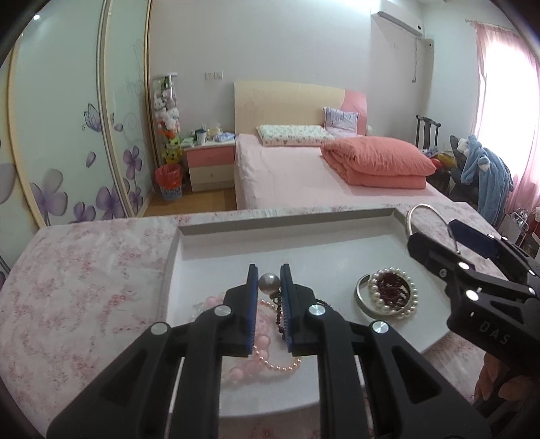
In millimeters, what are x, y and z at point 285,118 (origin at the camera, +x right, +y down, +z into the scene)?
(166, -1035, 1926)

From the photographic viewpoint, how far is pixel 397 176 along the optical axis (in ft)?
3.539

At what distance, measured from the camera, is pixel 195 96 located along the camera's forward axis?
1.696 metres

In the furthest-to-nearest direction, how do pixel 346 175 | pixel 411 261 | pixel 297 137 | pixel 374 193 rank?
pixel 297 137 → pixel 346 175 → pixel 374 193 → pixel 411 261

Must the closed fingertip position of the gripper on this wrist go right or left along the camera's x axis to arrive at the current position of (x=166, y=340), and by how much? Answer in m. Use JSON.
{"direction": "left", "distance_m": 0.034}

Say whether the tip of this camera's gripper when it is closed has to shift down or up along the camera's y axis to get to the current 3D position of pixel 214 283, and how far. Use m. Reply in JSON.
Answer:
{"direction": "down", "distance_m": 0.033}

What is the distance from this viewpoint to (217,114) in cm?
185.2

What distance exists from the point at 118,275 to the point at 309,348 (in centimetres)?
25.4

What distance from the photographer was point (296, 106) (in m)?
1.873

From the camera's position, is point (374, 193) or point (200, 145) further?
point (200, 145)

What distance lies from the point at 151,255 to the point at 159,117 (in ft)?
6.128

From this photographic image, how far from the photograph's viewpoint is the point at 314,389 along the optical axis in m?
0.121

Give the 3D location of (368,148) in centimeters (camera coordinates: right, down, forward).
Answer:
(58.4, -42.3, 106.9)

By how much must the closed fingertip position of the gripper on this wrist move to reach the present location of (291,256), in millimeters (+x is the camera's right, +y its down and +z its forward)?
(28, 9, 119)

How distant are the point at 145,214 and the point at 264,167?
113.4 cm

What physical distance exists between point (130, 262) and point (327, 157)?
4.667ft

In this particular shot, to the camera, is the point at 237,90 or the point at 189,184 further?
the point at 189,184

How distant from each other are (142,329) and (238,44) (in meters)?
2.250

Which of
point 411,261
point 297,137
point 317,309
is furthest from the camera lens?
point 297,137

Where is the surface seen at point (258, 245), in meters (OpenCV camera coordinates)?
(-0.014, 0.031, 0.259)

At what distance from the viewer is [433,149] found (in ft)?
5.747

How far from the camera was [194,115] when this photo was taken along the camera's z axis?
5.917 feet

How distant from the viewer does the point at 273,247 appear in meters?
0.259

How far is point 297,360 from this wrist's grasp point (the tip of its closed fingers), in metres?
0.086

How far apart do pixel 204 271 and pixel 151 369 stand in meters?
0.189

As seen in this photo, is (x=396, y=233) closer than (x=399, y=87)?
Yes

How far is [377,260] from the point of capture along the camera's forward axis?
24.3 centimetres
